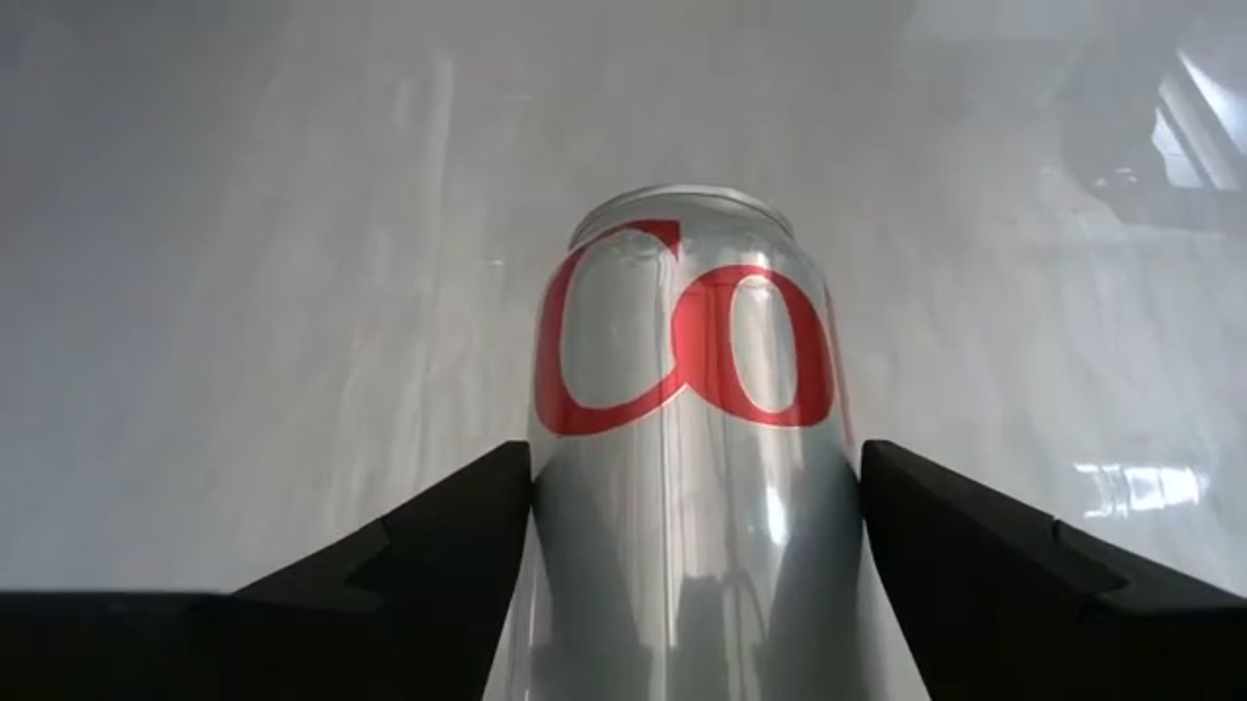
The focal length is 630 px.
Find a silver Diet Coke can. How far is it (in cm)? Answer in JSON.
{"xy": [686, 594], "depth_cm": 8.2}
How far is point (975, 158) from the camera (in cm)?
22.2
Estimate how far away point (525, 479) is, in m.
0.10
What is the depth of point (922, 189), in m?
0.21
